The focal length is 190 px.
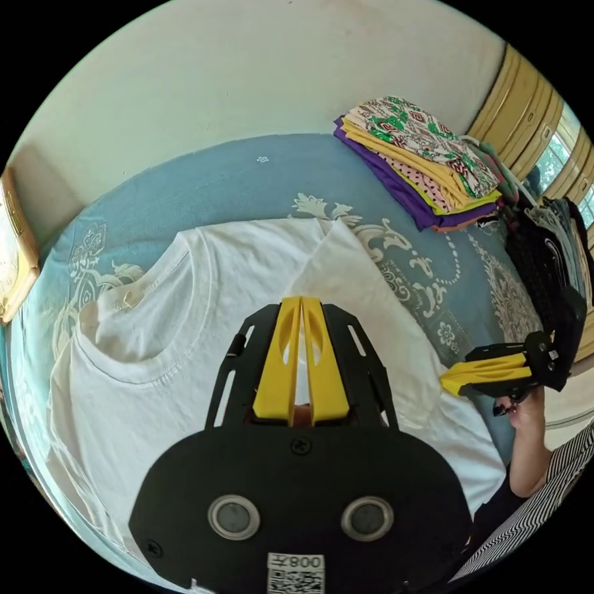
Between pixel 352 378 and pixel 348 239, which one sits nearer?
pixel 352 378

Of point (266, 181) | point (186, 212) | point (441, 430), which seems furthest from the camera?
point (266, 181)

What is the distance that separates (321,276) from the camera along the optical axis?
221 millimetres

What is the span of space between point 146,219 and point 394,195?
0.470 metres

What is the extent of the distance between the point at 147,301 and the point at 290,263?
179mm

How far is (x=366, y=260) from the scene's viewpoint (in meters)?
0.234

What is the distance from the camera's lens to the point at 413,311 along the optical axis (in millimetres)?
234

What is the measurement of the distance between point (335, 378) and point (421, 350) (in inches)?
7.34

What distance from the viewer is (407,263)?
268 millimetres

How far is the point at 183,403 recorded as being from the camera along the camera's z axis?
14.7 centimetres

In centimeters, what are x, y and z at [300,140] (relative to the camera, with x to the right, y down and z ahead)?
(0.6, -40.3, 38.3)

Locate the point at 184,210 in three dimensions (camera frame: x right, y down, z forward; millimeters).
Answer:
(-178, -139, 248)

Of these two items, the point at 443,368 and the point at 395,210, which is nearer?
the point at 443,368

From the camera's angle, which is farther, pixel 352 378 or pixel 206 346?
pixel 206 346

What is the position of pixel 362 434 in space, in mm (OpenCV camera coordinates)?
(21, 43, 46)

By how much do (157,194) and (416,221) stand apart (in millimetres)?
498

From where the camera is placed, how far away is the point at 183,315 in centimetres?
18.2

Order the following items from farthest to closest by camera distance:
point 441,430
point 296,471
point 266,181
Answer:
point 266,181, point 441,430, point 296,471

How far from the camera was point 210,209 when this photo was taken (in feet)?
0.832

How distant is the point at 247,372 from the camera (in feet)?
0.239

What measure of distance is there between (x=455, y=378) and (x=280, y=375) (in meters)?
0.235

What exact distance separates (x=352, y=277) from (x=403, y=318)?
3.28 inches

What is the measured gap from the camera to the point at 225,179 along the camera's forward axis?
0.285 meters
